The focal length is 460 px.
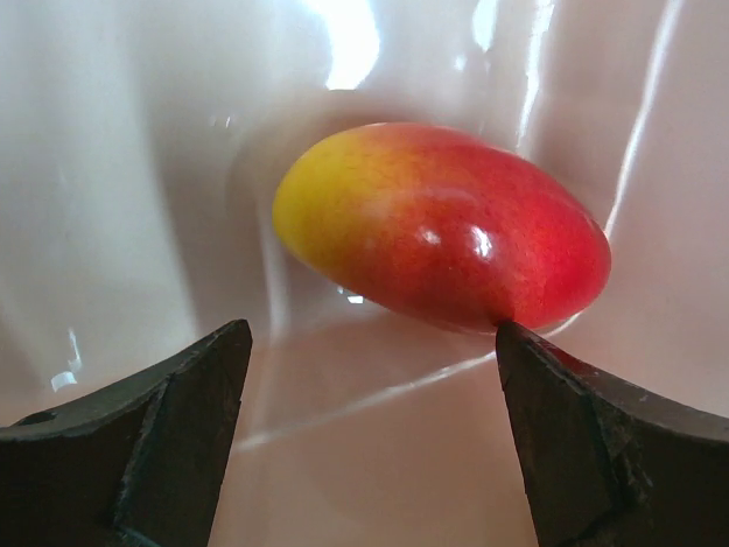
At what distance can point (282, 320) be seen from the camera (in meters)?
0.183

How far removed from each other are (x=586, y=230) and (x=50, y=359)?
182 mm

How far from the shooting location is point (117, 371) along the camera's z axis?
163 millimetres

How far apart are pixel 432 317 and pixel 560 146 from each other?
0.110 m

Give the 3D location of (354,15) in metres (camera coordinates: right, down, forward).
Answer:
(-0.004, -0.088, 0.154)

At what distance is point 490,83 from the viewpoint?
0.597 feet

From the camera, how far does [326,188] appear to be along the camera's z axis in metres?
0.132

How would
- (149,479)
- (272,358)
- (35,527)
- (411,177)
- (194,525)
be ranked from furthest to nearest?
(272,358) > (411,177) > (194,525) > (149,479) > (35,527)

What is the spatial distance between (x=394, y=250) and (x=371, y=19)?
0.285ft

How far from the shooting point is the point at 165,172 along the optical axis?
0.485ft

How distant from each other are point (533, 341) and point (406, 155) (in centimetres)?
6.3

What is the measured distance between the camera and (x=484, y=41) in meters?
0.175

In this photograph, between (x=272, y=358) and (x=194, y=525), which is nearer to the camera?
(x=194, y=525)

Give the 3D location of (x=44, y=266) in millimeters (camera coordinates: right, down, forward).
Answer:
(-101, -2, 143)

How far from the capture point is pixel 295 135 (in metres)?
0.160

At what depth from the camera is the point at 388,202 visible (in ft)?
0.417

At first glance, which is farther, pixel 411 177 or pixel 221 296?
pixel 221 296

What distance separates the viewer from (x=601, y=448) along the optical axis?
0.080 metres

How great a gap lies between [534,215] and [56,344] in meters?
0.160

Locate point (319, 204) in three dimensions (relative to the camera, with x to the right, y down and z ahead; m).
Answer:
(-0.013, -0.020, 0.132)

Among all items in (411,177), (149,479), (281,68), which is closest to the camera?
(149,479)

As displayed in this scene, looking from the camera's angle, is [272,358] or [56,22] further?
[272,358]

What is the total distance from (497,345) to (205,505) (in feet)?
0.320
